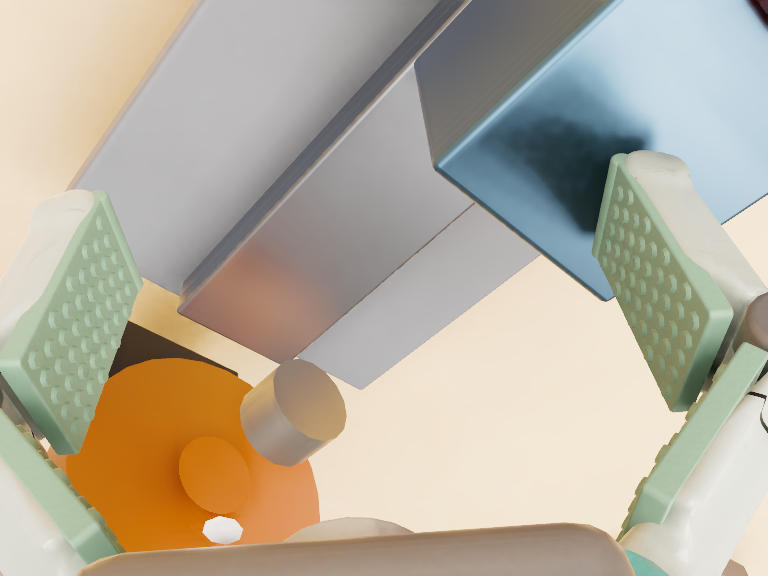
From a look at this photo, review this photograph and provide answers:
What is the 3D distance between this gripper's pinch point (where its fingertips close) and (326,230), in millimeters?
86

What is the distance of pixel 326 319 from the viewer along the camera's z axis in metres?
0.249

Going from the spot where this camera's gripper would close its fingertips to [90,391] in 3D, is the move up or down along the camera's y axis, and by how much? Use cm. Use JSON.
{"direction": "down", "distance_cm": 3.2}

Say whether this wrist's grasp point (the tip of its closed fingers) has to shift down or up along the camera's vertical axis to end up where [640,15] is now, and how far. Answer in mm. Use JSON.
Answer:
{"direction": "up", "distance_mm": 32}

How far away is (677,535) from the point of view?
7.6 centimetres

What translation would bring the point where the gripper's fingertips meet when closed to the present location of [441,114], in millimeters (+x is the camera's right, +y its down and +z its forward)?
(16, -22, 4)

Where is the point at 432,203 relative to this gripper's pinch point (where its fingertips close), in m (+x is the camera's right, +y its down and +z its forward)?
(0.020, -0.013, 0.079)

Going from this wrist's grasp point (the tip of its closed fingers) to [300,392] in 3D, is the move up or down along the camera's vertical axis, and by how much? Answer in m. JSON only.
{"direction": "down", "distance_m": 0.043}

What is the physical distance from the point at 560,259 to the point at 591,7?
55mm

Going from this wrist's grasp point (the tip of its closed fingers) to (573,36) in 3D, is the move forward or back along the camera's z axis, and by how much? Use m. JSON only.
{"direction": "back", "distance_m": 0.021}

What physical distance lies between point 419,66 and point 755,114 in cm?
7.4

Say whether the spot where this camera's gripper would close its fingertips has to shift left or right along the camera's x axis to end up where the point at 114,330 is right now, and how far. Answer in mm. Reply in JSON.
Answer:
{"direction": "left", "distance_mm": 48}

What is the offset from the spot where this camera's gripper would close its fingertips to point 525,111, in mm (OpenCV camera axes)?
(31, -19, -12)

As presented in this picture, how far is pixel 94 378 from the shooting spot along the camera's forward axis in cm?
11.8

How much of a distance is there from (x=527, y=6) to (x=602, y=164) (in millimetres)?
35

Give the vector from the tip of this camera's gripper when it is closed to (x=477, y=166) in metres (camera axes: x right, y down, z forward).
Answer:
(0.023, -0.010, -0.005)

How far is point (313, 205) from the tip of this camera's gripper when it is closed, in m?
0.081

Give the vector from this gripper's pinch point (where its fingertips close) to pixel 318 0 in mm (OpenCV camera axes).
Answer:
(-14, -68, 53)

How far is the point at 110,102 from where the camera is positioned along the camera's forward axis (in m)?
0.251

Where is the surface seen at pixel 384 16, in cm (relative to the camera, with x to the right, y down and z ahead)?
(0.0, -7.9, 19.2)
